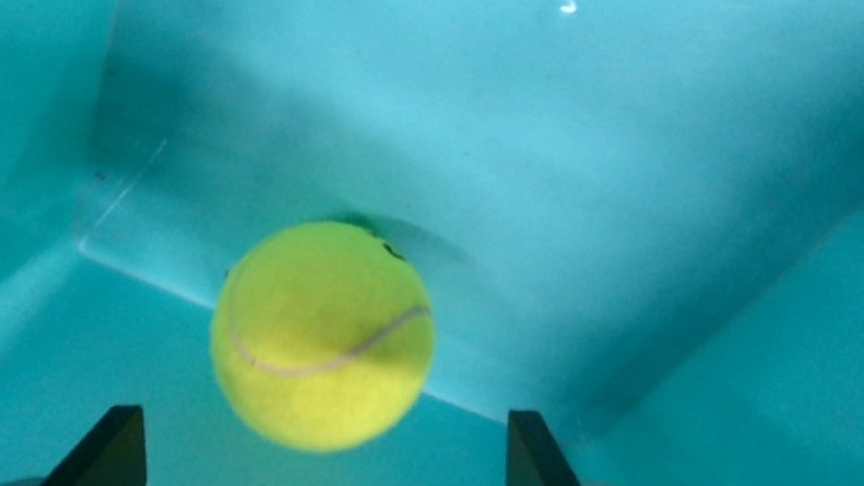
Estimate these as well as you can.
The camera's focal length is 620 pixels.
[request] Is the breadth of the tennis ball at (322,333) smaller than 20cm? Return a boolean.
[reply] True
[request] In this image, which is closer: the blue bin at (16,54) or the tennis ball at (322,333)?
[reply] The blue bin.
